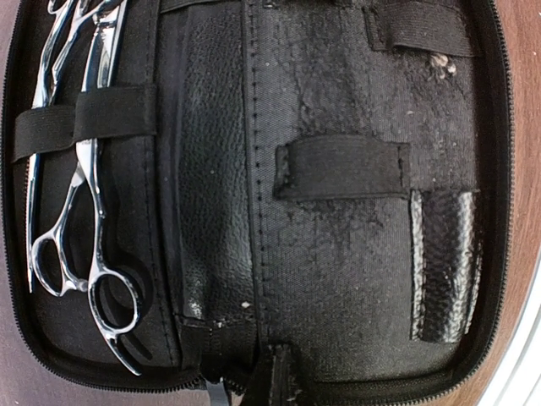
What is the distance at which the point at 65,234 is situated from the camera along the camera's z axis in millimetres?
87

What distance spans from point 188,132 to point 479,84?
104 millimetres

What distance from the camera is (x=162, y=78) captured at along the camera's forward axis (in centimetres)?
8.6

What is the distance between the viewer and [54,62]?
0.083 m

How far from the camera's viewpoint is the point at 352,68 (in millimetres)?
82

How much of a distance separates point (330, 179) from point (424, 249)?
0.131 ft

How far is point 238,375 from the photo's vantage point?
90 millimetres

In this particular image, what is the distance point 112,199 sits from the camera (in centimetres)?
8.7

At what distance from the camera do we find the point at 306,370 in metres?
0.092

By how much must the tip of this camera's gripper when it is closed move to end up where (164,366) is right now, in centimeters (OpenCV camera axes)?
(-4.5, 0.7, 0.1)

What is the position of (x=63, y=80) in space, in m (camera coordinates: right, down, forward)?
(-0.087, -0.053, 0.084)

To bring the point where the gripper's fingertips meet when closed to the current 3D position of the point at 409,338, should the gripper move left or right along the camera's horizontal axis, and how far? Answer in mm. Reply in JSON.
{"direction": "right", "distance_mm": 47}

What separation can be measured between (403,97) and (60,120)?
12.5 cm

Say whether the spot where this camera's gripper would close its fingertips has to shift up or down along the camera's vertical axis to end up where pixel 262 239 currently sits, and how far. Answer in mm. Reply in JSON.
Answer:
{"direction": "up", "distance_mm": 44}

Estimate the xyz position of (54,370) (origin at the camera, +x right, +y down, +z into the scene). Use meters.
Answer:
(-0.104, 0.074, 0.090)

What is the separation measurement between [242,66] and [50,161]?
3.34 inches

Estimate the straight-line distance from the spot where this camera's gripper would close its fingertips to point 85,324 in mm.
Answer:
81

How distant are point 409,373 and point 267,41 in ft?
0.430

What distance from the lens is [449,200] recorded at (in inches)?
3.13

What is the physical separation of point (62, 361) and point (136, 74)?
12.9 cm

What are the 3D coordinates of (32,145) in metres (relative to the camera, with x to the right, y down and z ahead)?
(-0.098, -0.026, 0.083)

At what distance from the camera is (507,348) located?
0.094 meters
